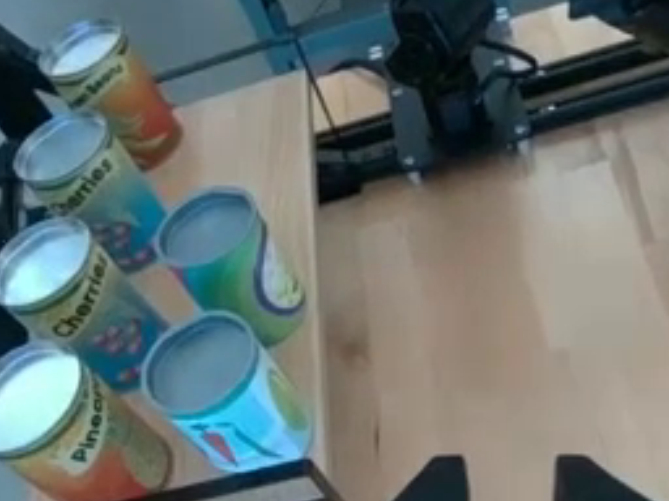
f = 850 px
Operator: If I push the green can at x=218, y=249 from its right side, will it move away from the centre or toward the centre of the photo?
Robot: away from the centre
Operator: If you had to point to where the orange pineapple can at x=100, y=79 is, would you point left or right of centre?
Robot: left
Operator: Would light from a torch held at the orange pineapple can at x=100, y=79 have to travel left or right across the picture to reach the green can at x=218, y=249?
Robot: right
